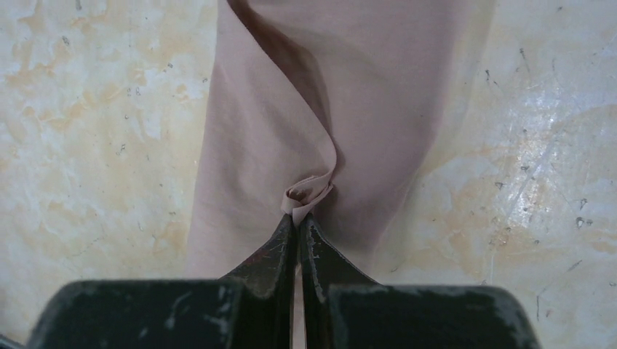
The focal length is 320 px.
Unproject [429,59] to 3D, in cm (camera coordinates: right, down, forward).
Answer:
(4.4, -4.3, 11.5)

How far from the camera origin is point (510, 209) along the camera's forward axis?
0.12m

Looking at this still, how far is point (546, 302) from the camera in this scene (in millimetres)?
124

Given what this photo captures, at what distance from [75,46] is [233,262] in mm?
155

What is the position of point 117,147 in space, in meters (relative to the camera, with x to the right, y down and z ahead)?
(-0.117, -0.018, 0.191)

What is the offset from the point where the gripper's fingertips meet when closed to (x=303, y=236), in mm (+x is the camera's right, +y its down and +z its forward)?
(2, 1, -35)

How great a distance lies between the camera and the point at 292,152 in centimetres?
14.5

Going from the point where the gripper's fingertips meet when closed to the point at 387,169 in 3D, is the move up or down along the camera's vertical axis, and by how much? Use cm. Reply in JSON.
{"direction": "up", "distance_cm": 2.4}

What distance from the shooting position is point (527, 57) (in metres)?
0.10

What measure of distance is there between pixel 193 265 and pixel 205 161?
7.0cm

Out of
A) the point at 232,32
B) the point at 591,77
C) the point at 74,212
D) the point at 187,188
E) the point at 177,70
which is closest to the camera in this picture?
the point at 591,77

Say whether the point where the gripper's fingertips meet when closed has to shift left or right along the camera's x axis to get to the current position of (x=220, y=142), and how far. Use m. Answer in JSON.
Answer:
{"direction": "left", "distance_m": 0.040}

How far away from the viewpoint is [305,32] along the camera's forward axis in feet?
0.42

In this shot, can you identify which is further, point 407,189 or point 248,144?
point 248,144

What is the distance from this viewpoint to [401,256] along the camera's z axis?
0.464 ft

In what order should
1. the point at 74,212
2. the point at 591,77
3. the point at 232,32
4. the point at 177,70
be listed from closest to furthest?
the point at 591,77, the point at 232,32, the point at 177,70, the point at 74,212

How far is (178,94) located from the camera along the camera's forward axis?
0.531ft

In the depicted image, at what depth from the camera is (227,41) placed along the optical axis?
0.14 m

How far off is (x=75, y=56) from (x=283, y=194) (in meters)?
0.15

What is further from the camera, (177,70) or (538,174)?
(177,70)

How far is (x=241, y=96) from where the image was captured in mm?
146

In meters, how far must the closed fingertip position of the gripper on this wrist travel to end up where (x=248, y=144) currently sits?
0.04

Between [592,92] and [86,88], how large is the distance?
0.792 ft

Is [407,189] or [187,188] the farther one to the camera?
[187,188]

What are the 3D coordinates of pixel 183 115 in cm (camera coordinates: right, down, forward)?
(-6.6, -3.2, 16.5)

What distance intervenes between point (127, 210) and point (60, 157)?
0.07 m

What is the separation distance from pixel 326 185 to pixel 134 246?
5.88 inches
